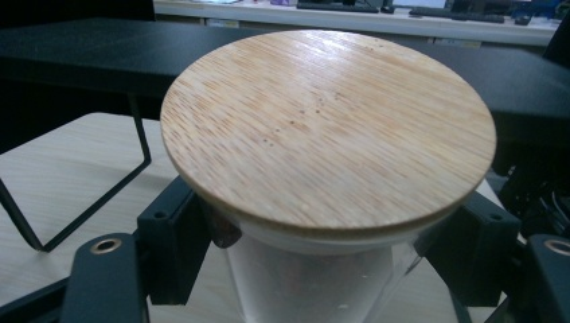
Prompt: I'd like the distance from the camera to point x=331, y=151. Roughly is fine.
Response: ~6 centimetres.

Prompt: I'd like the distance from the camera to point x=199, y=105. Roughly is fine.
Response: ~7 centimetres.

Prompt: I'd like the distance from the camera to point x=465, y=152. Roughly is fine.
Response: ~6 centimetres.

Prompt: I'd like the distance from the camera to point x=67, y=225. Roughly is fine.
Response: ~37 centimetres.

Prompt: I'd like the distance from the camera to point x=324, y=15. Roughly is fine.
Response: ~152 centimetres.

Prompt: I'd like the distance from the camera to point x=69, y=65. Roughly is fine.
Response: ~22 centimetres.

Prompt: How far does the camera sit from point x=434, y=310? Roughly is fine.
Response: ~30 centimetres.

